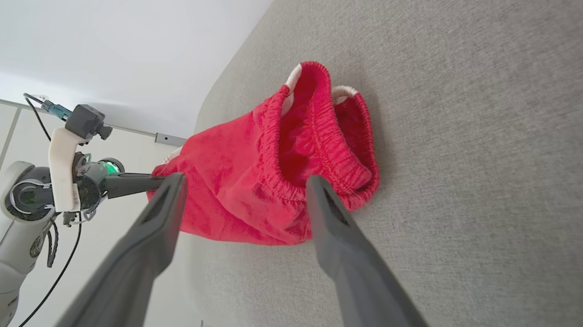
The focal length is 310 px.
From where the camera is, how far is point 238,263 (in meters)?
0.35

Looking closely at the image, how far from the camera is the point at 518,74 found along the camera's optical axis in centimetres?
13.9

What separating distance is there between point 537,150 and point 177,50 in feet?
3.03

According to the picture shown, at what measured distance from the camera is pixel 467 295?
0.15 meters

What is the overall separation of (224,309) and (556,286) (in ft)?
1.07

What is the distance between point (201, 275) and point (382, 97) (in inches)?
15.35

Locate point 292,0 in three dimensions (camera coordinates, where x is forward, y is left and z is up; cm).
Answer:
(35.5, -0.2, 19.7)

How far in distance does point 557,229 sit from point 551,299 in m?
0.03

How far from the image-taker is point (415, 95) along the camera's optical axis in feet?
0.59

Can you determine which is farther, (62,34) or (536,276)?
(62,34)

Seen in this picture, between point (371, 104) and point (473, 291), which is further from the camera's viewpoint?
point (371, 104)

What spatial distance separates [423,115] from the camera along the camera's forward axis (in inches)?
6.83

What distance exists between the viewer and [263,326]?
0.29 m

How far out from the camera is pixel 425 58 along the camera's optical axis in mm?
177

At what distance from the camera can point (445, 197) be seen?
6.32 inches

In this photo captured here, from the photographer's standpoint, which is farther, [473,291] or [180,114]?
[180,114]

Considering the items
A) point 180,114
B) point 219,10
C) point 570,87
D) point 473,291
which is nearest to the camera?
point 570,87

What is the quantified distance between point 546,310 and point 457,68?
11.0cm

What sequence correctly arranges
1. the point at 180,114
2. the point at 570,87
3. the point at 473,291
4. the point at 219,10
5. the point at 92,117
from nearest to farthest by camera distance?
the point at 570,87, the point at 473,291, the point at 92,117, the point at 219,10, the point at 180,114

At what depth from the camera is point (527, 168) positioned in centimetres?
13.3

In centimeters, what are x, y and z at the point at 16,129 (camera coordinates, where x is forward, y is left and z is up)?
(89.0, 93.1, 10.9)

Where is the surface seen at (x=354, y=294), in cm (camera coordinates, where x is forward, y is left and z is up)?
(7.2, -1.4, -2.9)

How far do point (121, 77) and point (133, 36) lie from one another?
9.88 inches
